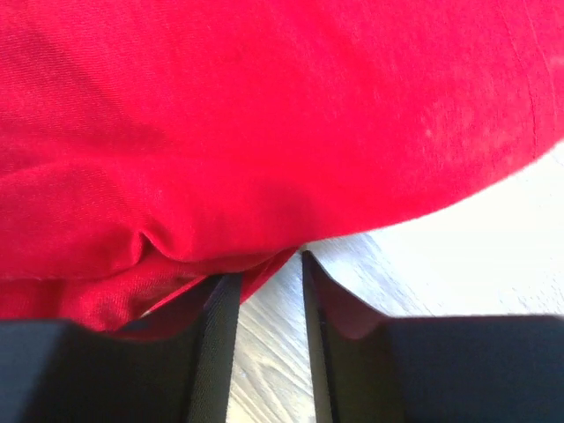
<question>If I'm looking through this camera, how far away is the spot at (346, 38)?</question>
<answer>114 mm</answer>
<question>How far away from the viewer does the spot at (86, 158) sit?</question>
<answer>126 mm</answer>
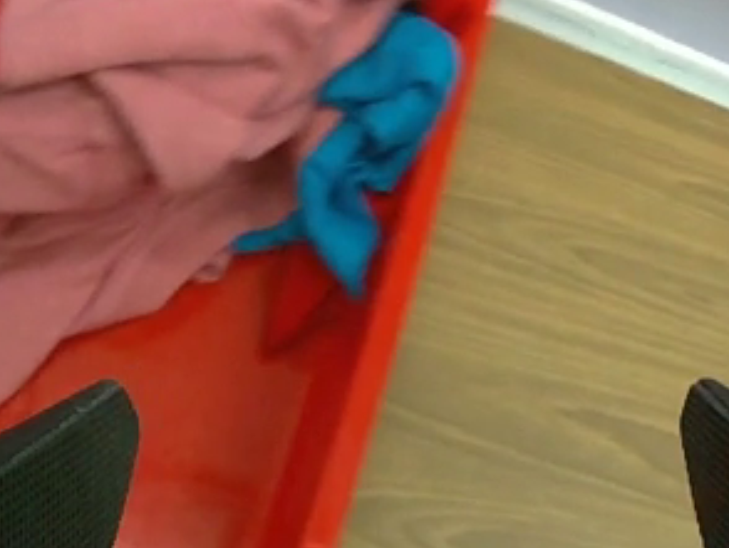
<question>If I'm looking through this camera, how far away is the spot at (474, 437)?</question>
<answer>460 mm</answer>
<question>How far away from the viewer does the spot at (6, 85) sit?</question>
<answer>325 mm</answer>
